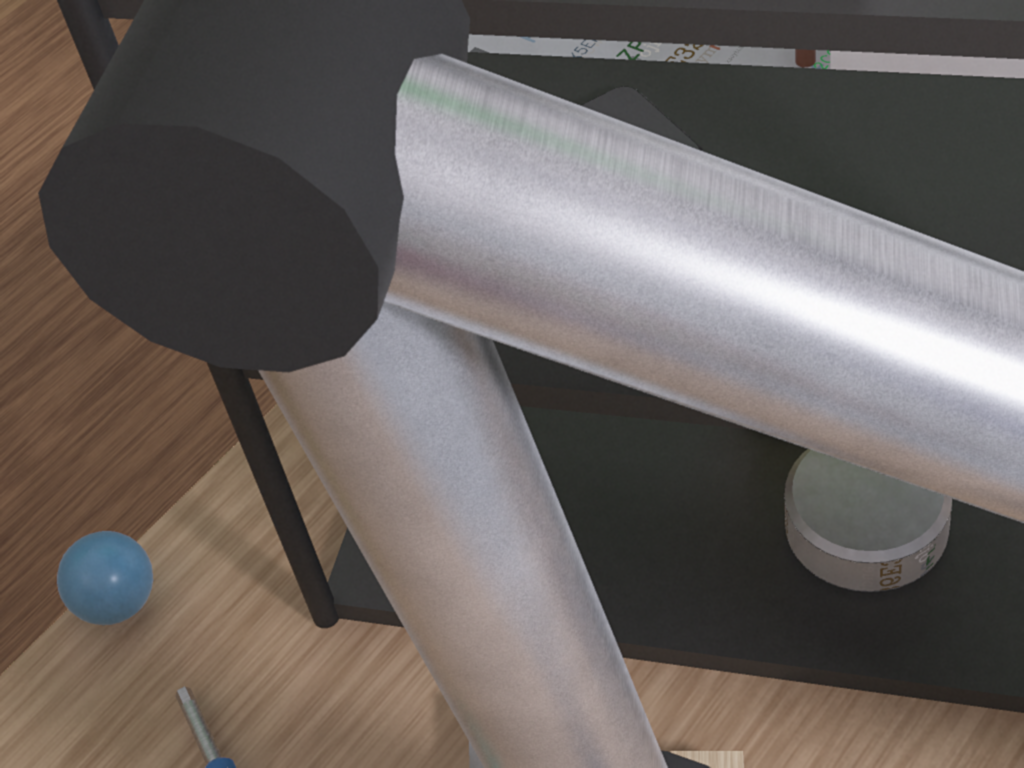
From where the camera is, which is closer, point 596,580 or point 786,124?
point 786,124

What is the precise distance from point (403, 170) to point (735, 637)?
0.566 m

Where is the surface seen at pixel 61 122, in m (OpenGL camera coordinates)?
(-0.309, 0.179, -1.164)

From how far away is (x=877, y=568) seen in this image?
85.7 cm

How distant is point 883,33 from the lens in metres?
0.545

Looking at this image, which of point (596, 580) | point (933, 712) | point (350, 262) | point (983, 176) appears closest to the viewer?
point (350, 262)

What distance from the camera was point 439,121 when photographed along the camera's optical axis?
1.160ft

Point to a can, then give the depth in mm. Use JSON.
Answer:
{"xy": [862, 524], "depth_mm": 864}

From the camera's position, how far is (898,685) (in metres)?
0.847

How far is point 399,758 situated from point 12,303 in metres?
0.505

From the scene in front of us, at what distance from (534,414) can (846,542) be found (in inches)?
8.30

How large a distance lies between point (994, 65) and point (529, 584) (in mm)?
1057

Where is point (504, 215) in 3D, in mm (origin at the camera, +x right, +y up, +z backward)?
(-2, 35, -355)

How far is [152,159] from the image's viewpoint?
330mm

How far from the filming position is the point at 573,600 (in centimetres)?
48.7

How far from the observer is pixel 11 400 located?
123.4cm

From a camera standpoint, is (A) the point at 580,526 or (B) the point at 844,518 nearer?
(B) the point at 844,518

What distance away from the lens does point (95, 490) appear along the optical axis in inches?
53.10
